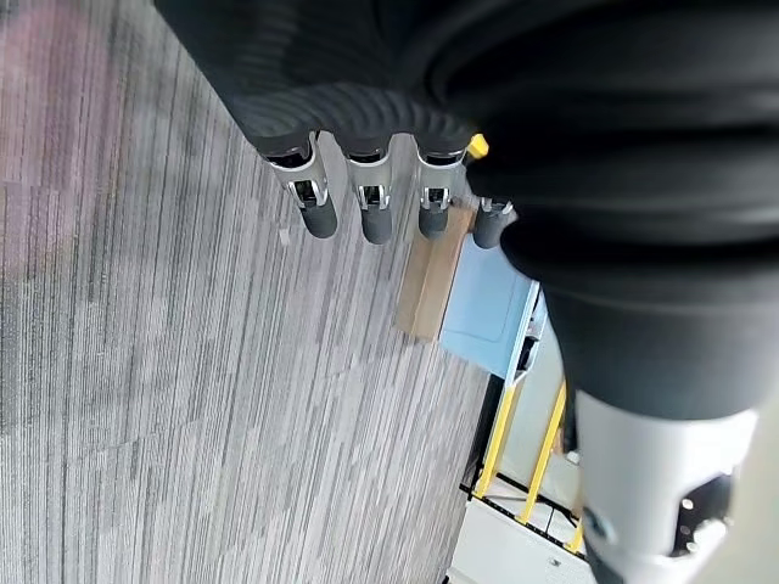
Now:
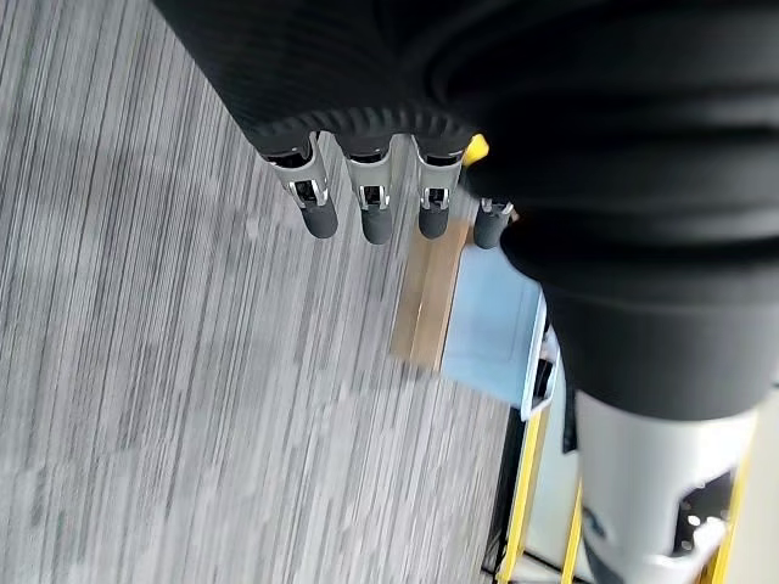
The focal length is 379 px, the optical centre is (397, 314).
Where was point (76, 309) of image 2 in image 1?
[154, 321]
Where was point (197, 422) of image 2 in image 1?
[243, 395]
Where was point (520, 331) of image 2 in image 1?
[511, 315]
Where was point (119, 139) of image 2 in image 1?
[180, 179]
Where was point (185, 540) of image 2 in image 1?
[235, 480]
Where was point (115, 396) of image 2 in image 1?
[184, 382]
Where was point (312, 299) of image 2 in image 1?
[331, 288]
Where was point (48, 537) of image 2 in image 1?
[141, 486]
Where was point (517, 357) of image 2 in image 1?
[505, 337]
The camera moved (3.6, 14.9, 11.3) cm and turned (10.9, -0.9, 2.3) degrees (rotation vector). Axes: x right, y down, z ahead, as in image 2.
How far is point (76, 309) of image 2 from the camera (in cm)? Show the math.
Same point in image 1: (154, 321)
Lens distortion: small
Without the rotation = (154, 321) rotated by (-10.9, 0.9, -2.3) degrees = (158, 404)
Parallax in y = 404 - 309 = 95 px
Pixels from centre = 404 - 314 = 90 px
Depth = (focal length × move down - pixels from centre × move ahead) / parallax = (379 × 14.9 - 90 × 11.3) / 95 = (5647.1 - 1017) / 95 = 4630.1 / 95 = 48.7 cm
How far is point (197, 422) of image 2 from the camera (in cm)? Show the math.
Same point in image 1: (243, 395)
Lens distortion: small
Without the rotation = (243, 395) rotated by (-10.9, 0.9, -2.3) degrees = (245, 480)
Parallax in y = 480 - 422 = 58 px
Pixels from centre = 480 - 314 = 166 px
Depth = (focal length × move down - pixels from centre × move ahead) / parallax = (379 × 14.9 - 166 × 11.3) / 58 = (5647.1 - 1875.8) / 58 = 3771.3 / 58 = 65.0 cm
